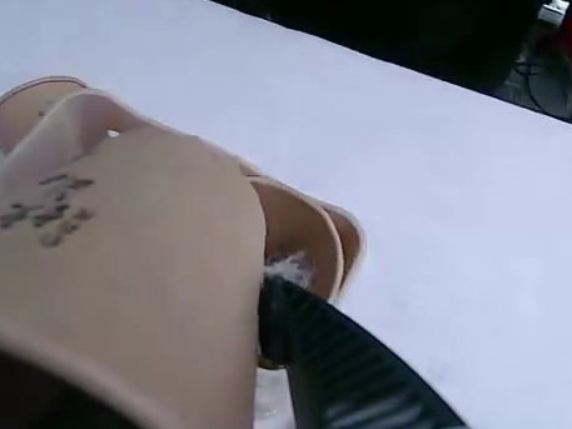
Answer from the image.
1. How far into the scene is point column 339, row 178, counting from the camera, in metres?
0.414 metres.
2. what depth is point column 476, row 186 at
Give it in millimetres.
418 millimetres.
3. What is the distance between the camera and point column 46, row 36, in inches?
18.0 inches.
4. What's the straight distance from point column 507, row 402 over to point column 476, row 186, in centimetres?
15.1 centimetres.
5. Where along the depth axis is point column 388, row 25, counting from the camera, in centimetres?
78.9 centimetres.
